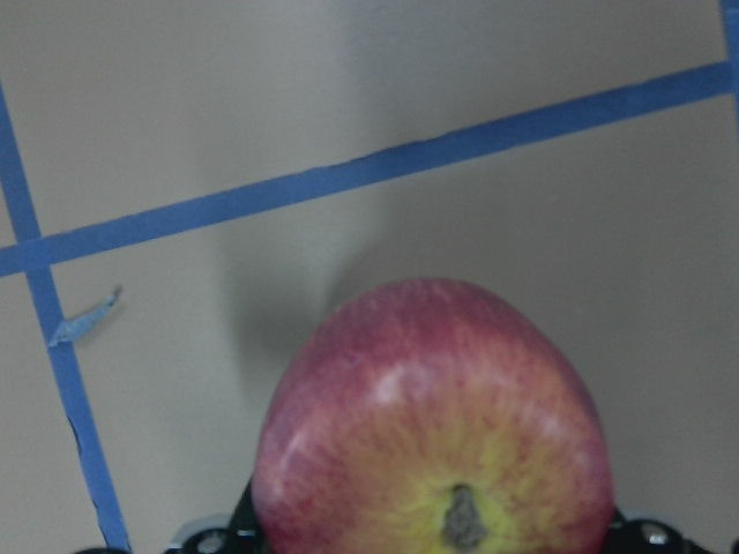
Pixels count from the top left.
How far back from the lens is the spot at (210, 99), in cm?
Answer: ~17.4 cm
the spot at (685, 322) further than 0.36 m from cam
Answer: no
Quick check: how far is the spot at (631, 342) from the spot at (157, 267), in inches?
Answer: ~6.3 in
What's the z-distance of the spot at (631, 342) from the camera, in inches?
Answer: ~6.8 in
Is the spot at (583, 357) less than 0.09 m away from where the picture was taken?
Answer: no
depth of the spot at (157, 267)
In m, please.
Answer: ~0.183 m
